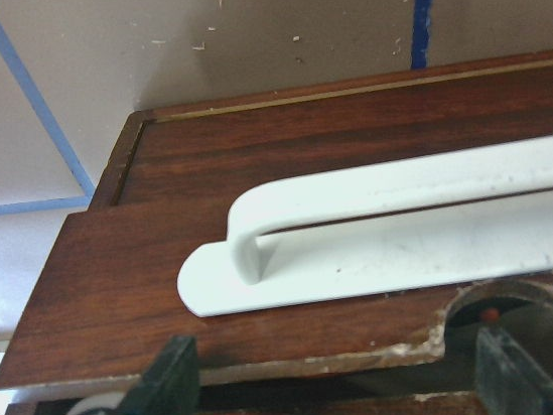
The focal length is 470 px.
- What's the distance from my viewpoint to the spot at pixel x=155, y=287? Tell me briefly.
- 178 mm or so.
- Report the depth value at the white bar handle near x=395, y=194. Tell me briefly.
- Roughly 129 mm from the viewpoint.
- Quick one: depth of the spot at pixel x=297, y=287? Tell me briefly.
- Estimated at 153 mm.
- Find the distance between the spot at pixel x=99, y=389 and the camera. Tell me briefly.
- The spot at pixel x=99, y=389 sits about 157 mm away.
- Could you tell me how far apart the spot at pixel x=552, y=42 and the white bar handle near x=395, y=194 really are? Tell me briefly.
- About 210 mm apart.
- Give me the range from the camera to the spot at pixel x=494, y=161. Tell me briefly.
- I'd estimate 131 mm.
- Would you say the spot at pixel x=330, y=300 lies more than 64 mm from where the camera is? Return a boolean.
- True
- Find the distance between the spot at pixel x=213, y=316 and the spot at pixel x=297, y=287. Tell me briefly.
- Close to 33 mm.
